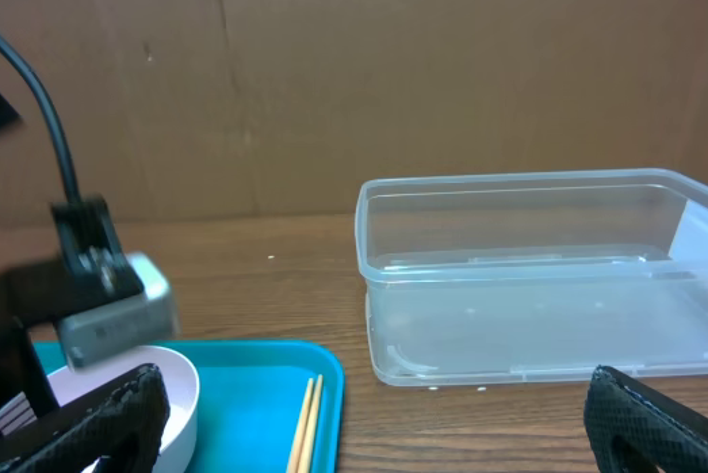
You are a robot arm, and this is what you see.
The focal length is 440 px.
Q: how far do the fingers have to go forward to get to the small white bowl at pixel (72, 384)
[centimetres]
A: 14.8
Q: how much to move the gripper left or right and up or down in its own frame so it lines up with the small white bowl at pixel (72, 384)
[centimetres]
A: left 20.3, down 14.5
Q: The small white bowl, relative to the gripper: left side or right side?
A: left
